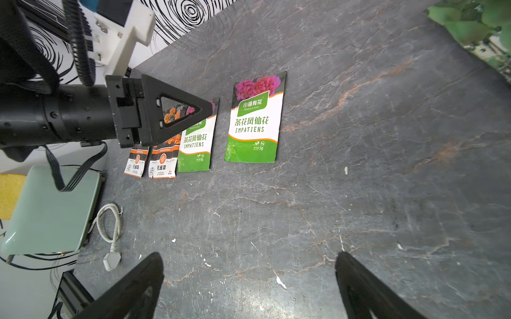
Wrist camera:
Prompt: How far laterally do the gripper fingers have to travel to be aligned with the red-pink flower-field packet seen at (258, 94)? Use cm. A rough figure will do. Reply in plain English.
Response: To line the gripper up with the red-pink flower-field packet seen at (258, 94), it needs to move 1 cm to the right.

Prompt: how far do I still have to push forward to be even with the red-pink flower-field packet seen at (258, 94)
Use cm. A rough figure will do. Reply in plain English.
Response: The red-pink flower-field packet seen at (258, 94) lies ahead of the gripper tips, along the gripper axis, by 26 cm.

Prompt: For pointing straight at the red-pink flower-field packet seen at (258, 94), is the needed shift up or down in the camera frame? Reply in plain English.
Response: The gripper, to aim squarely at the red-pink flower-field packet seen at (258, 94), must move in the image up.

